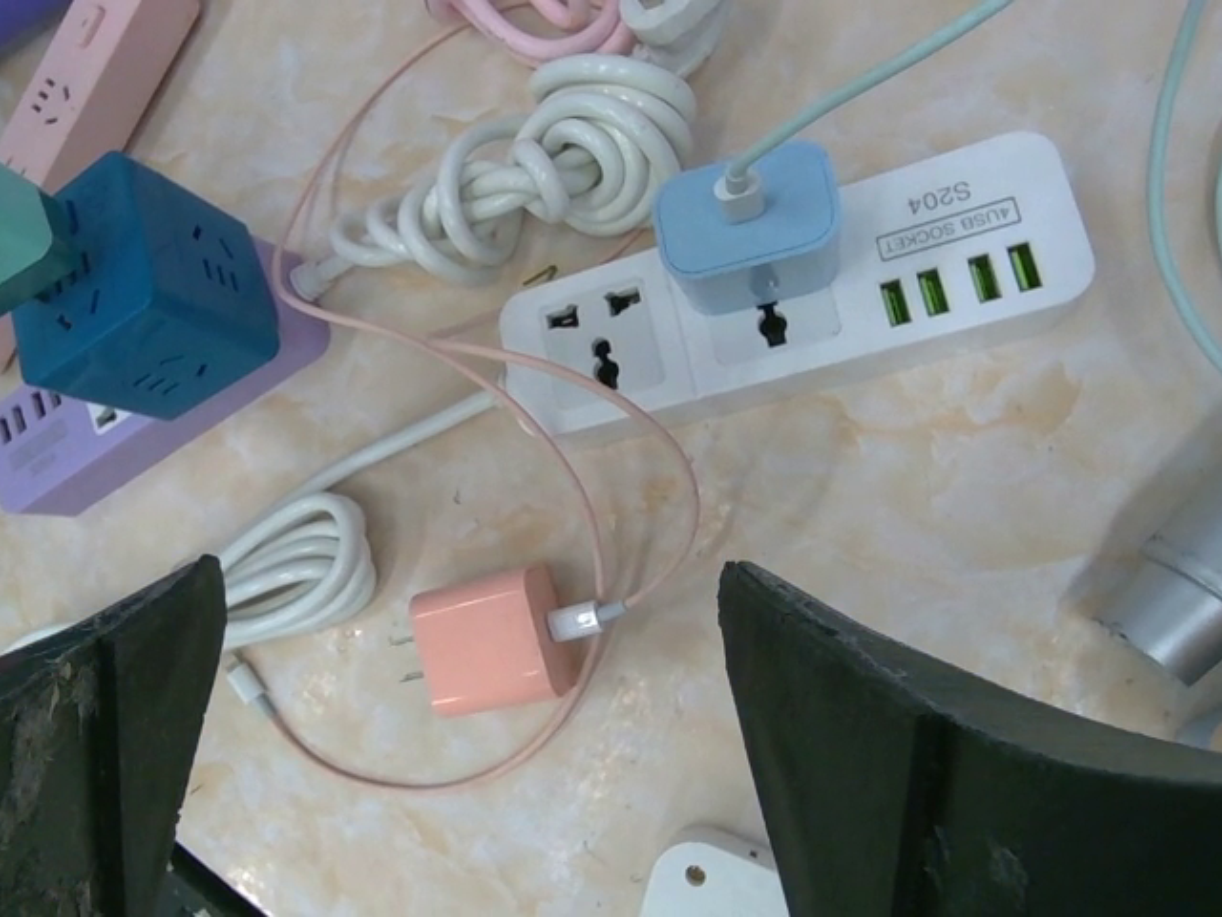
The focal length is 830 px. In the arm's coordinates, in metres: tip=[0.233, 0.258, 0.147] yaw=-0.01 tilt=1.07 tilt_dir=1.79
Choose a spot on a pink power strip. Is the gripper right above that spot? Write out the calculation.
Pink power strip: at (119, 39)
Spot straight below the gripper: (633, 586)
Error right in the image ≈ -0.203 m
Error up in the image ≈ 0.226 m
Image right, in the arm's axes = (cos(yaw), sin(yaw)) = (cos(-0.01), sin(-0.01)) = (1.000, -0.010)
Image up, in the arm's axes = (-sin(yaw), cos(yaw)) = (0.010, 1.000)
Move = error right × image right + error up × image up = -0.203 × (1.000, -0.010) + 0.226 × (0.010, 1.000) = (-0.201, 0.228) m
Goal = tip + move = (0.233, 0.258) + (-0.201, 0.228) = (0.032, 0.486) m
Distance to move = √((-0.201)² + 0.228²) = 0.304 m
Lined up (within 0.02 m)? 0.304 ≥ 0.02, so no
